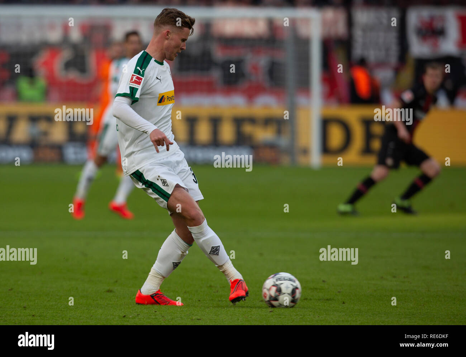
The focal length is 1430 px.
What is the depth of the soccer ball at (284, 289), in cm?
1007.0
